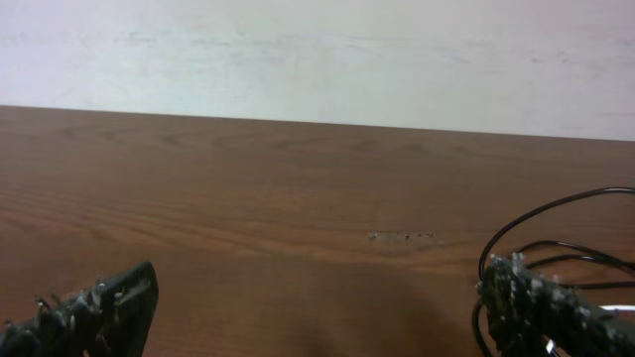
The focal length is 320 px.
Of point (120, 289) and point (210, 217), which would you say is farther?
point (210, 217)

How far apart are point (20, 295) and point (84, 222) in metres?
0.098

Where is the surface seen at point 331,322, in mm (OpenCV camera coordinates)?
(14, 120, 265)

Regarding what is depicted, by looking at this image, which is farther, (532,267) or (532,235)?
(532,235)

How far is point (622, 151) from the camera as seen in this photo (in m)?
0.522

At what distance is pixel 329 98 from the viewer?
1.901 ft

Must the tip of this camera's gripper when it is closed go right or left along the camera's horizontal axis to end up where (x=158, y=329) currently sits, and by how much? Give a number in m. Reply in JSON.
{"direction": "left", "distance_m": 0.126}

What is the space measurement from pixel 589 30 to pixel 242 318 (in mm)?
622

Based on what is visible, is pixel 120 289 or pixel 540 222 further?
pixel 540 222

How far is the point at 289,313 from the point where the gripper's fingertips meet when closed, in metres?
0.195

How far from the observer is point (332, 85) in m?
0.567

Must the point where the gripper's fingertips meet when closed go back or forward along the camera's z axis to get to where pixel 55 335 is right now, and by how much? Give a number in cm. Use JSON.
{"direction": "back", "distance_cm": 3.5}

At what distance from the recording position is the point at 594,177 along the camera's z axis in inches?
18.02

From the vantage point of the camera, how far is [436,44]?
51.3 cm

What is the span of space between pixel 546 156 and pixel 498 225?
0.753 feet

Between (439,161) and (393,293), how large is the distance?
26.6 centimetres

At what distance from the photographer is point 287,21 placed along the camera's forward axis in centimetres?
52.3

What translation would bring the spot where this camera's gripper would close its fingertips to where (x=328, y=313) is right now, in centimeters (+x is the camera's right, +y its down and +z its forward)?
(1.2, 8.1, 17.6)

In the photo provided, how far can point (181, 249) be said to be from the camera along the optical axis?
1.094 feet

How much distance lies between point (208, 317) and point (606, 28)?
2.162 ft

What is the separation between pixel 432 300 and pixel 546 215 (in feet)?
0.695

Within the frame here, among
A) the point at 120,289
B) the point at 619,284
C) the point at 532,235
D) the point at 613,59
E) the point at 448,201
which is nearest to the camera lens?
the point at 120,289

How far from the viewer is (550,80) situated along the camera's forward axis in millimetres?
523

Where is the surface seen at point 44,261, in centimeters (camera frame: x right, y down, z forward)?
(-26.9, 8.4, 31.7)

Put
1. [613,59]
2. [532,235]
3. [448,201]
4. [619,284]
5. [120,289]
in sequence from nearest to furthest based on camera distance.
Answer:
[120,289], [619,284], [532,235], [448,201], [613,59]

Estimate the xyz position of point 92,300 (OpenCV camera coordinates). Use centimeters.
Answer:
(-4.9, 2.8, 7.1)

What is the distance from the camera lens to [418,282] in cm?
30.0
